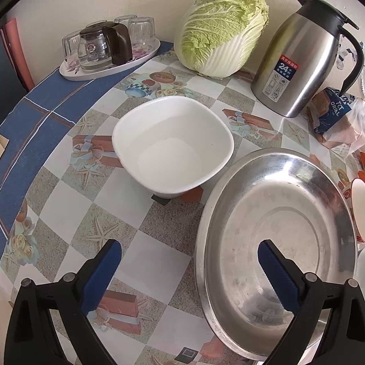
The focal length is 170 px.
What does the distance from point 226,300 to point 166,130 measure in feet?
0.687

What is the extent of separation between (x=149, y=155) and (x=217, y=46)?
0.715 ft

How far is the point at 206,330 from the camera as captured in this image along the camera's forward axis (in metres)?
0.140

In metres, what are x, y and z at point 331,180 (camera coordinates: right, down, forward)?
(0.203, -0.006, 0.169)

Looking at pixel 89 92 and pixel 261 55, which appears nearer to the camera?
pixel 89 92

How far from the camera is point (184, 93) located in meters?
0.279

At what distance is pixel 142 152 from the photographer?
0.711ft

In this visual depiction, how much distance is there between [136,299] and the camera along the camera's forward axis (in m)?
0.151

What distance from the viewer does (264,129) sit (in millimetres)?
264

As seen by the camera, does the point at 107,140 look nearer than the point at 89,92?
Yes

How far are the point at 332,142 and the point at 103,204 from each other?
426 mm

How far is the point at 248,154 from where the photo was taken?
164mm

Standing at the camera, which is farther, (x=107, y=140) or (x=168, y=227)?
(x=107, y=140)

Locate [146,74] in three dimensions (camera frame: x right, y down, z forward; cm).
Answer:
(-7.3, -22.0, 29.5)

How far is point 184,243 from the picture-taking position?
182mm

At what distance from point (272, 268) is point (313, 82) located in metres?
0.324

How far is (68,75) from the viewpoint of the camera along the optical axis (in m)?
0.283
